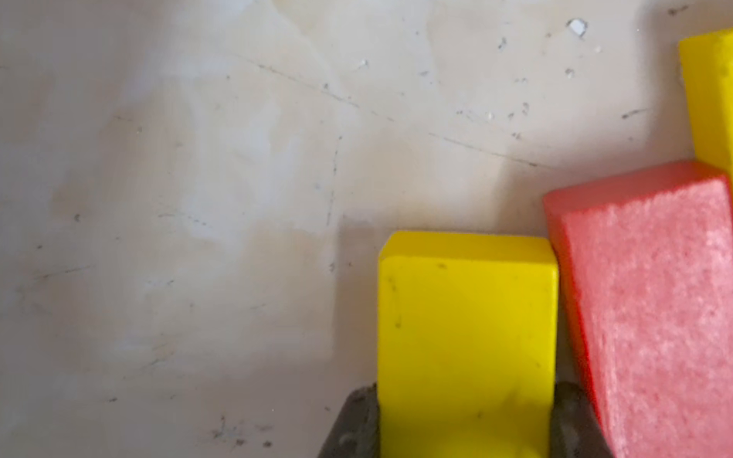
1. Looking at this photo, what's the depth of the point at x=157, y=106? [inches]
approx. 4.0 in
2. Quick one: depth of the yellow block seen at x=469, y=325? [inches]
approx. 3.4 in
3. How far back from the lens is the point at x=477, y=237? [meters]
approx. 0.093 m
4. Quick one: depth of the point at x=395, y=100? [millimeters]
approx. 94 mm
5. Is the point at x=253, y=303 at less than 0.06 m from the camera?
no
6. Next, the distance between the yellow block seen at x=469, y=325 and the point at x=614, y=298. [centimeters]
approx. 2.4 cm
